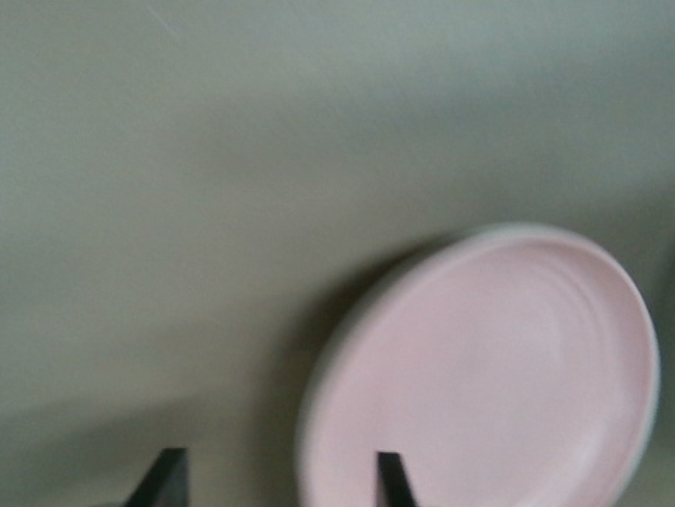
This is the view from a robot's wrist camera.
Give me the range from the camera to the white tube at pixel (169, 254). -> Not visible
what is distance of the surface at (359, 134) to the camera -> Around 24 centimeters
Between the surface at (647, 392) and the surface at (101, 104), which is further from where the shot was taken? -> The surface at (647, 392)
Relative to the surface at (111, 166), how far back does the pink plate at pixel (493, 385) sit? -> Around 6 centimeters
